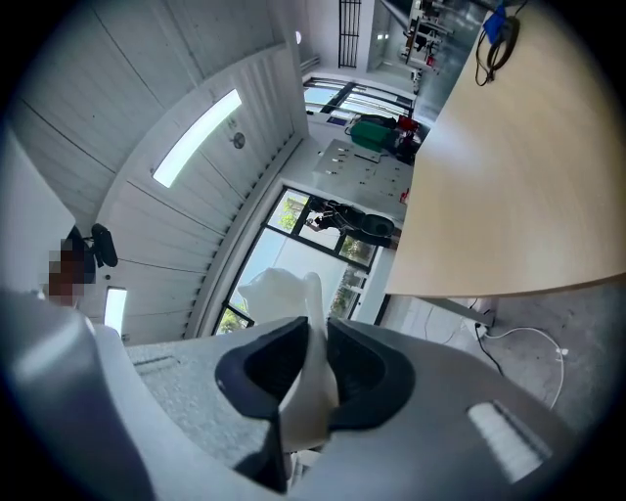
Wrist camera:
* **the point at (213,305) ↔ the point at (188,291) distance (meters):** 0.52
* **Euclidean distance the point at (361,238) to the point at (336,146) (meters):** 1.64
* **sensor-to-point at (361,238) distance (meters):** 2.13
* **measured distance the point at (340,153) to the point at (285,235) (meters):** 1.75
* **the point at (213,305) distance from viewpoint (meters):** 2.19
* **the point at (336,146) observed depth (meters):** 2.27
